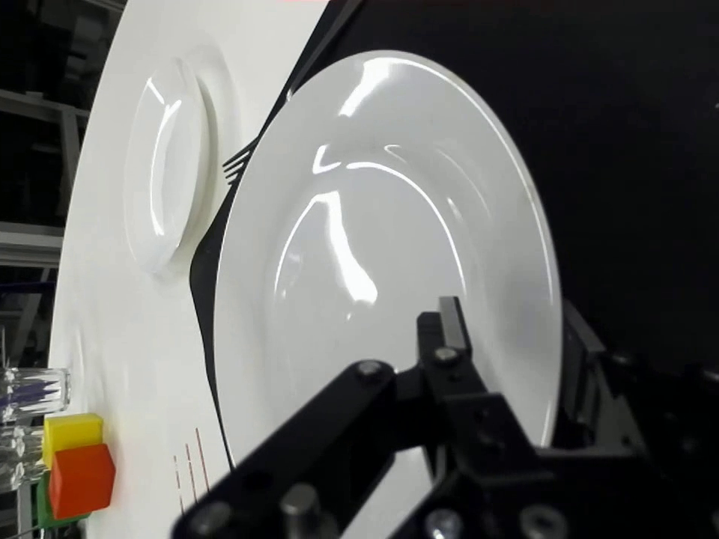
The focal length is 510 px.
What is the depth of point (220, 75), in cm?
40.9
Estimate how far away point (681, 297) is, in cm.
15.4
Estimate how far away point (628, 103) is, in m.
0.169
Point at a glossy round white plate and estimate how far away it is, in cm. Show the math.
Pixel: (167, 148)
Edges: (149, 271), (181, 59)
Size in pixels = sqrt((181 - 149)^2 + (271 - 59)^2) = 214 px
Real size: about 18.8 cm
Depth = focal length * real size / size in pixels = 510 * 18.8 / 214 = 44.8 cm
